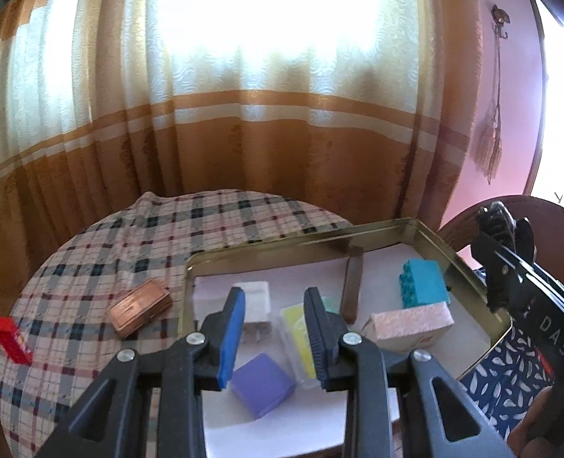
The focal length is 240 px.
**Which of the counter at <100, 257> or the pink-topped box at <412, 328> is the shorter distance from the camera?**
The pink-topped box

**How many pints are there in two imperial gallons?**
16 pints

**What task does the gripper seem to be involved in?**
Sorting small objects in a tray

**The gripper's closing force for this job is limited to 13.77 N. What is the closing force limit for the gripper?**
The closing force limit is 13.77 N.

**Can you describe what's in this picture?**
A black gripper reaches over a gold-rimmed tray holding several small coloured objects, on a table with a checked cloth in front of brown and cream curtains.

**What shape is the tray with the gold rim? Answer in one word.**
Rectangular

